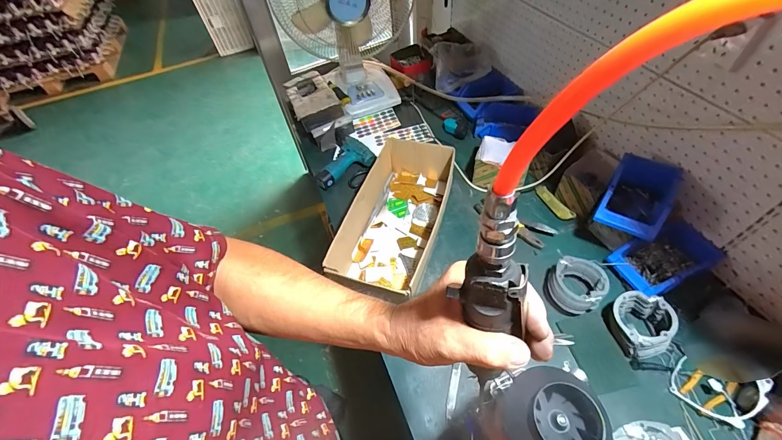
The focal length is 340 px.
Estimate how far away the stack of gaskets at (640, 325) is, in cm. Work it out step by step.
Endpoints: (623, 292), (662, 353)
True span ≈ 14.2 cm
Span in pixels = √((662 - 623)² + (353 - 292)²) = 72 px
Depth = focal length · true span / span in pixels = 340 · 14.2 / 72 = 67.1 cm
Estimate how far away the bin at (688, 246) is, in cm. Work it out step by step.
Endpoints: (621, 279), (703, 235)
True span ≈ 20.4 cm
Span in pixels = √((703 - 621)² + (279 - 235)²) = 93 px
Depth = focal length · true span / span in pixels = 340 · 20.4 / 93 = 74.6 cm
